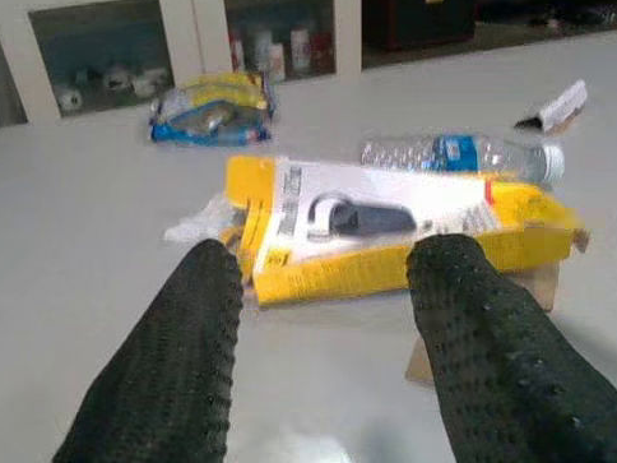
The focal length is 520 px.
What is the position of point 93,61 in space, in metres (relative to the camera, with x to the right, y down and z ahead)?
(-0.416, -0.328, 0.964)

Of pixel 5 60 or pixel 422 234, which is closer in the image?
pixel 422 234

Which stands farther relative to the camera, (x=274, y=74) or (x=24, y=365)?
(x=274, y=74)

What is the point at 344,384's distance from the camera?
0.252 meters

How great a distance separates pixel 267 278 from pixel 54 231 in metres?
0.205

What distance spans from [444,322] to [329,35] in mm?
1101

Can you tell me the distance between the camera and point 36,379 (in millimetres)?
262

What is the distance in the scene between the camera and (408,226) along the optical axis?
341 millimetres

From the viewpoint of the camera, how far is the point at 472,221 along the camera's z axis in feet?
1.073

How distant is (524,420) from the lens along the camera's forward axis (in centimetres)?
6.2

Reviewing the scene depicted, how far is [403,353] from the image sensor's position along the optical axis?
0.877 feet

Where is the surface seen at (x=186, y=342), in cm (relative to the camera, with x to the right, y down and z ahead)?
(-1.6, 1.5, 6.8)

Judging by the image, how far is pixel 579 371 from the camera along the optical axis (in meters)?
0.064

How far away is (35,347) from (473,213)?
0.278 meters

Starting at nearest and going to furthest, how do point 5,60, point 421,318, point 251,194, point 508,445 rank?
point 508,445 → point 421,318 → point 251,194 → point 5,60

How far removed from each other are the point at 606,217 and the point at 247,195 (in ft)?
0.821

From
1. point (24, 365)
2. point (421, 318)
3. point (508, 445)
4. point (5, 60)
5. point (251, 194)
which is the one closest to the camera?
point (508, 445)

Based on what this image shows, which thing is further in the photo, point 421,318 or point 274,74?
point 274,74

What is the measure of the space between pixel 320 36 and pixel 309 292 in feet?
3.023

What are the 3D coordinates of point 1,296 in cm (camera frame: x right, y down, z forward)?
(-20.1, 4.3, 32.5)

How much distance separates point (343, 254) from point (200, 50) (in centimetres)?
84.4

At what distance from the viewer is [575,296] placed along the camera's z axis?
0.976 feet

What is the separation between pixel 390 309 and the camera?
29.8 centimetres
